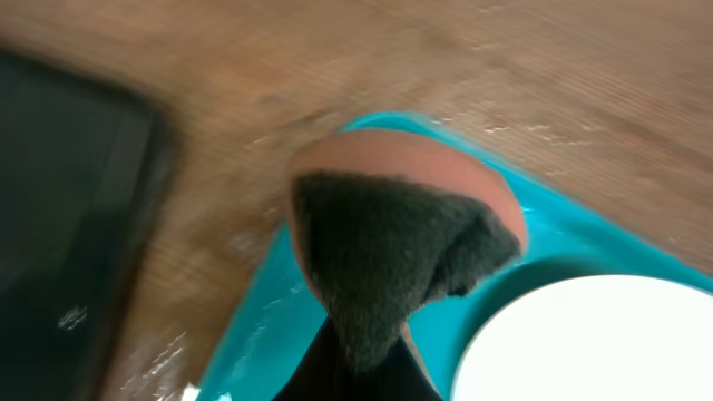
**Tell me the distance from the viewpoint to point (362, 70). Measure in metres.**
Approximately 0.255 metres

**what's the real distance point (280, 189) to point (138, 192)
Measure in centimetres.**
Approximately 9.4 centimetres

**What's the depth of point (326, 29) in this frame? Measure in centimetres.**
Approximately 25.3 centimetres

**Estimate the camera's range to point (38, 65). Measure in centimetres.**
Approximately 24.1 centimetres

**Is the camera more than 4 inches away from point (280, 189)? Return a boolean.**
True

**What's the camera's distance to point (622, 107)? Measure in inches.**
Approximately 10.5 inches

